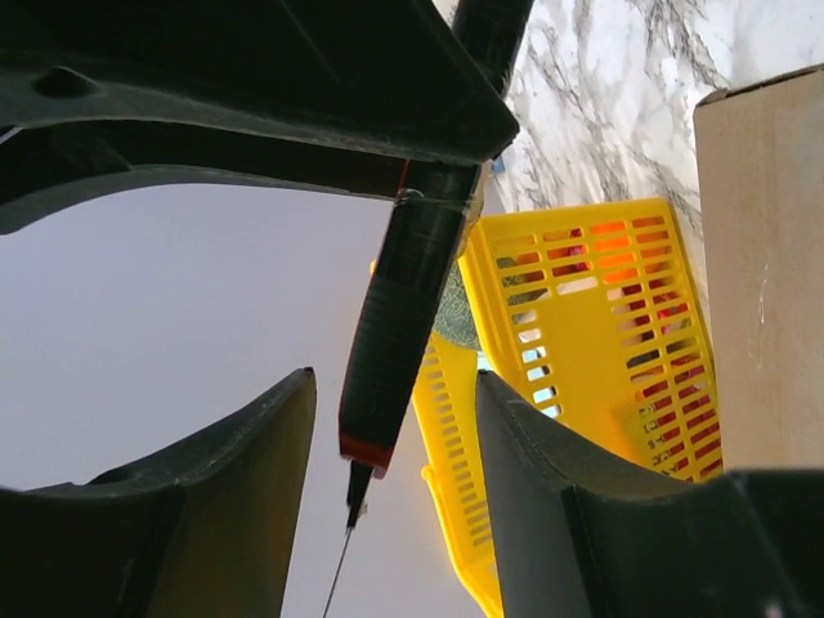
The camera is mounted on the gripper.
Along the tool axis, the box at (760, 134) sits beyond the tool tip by 110 millimeters.
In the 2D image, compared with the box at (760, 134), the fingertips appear lower.
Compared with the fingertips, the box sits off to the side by 150 millimeters right.
